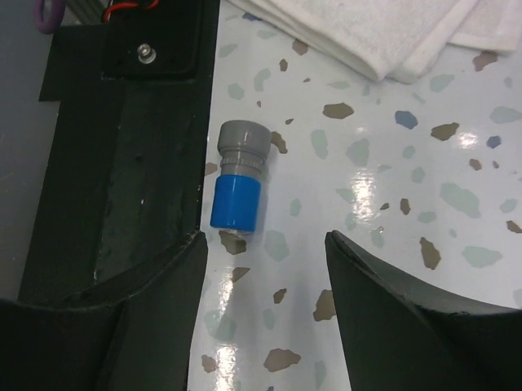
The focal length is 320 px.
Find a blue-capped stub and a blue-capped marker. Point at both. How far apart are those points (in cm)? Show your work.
Blue-capped stub: at (236, 195), depth ≈ 18.5 cm
Blue-capped marker: at (243, 144), depth ≈ 18.9 cm
Gap across the image ≈ 3.0 cm
Depth gap = 18.9 - 18.5 = 0.4 cm
Straight-line distance = √(gap across the image² + depth gap²) = √(3.0² + 0.4²) = 3.0 cm
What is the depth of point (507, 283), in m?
0.184
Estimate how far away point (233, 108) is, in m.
0.227
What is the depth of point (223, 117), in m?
0.226
